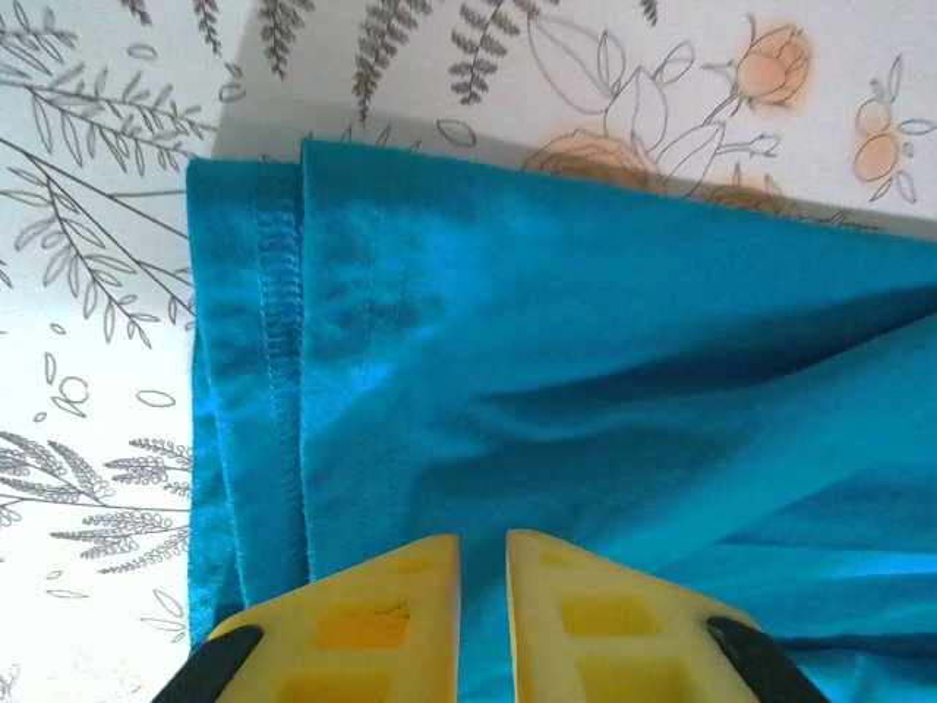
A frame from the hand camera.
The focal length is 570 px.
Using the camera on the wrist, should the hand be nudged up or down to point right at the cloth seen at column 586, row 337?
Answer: up
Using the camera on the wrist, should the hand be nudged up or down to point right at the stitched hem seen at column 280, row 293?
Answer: up
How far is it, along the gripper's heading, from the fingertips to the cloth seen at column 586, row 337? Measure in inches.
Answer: 2.3 inches
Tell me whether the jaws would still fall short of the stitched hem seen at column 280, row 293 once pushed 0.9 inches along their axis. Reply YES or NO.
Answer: YES
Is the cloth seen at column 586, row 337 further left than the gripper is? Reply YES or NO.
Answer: NO
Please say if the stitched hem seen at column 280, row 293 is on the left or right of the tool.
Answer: left
